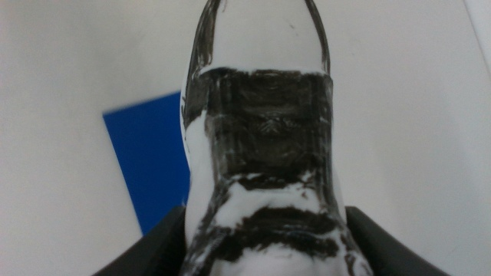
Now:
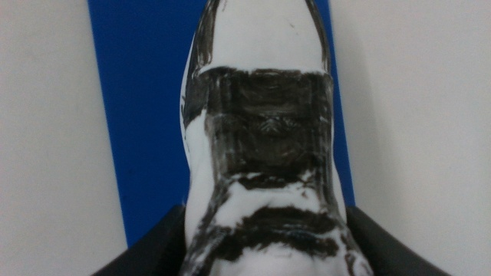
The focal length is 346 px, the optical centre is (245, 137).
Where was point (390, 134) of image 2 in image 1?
hidden
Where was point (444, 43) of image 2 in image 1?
hidden
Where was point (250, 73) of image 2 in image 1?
moved
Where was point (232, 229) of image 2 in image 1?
moved
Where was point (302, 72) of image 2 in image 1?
moved
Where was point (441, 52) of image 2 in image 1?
hidden
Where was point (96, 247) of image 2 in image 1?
hidden
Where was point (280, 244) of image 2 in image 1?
moved
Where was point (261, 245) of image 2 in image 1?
moved
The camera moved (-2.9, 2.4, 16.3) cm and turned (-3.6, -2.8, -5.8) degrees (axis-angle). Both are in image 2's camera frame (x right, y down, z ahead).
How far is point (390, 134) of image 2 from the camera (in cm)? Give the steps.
Match in image 1: hidden, so can't triangulate
Estimated depth ≈ 17.0 cm
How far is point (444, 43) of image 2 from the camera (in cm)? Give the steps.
Match in image 1: hidden, so can't triangulate
Estimated depth ≈ 17.3 cm
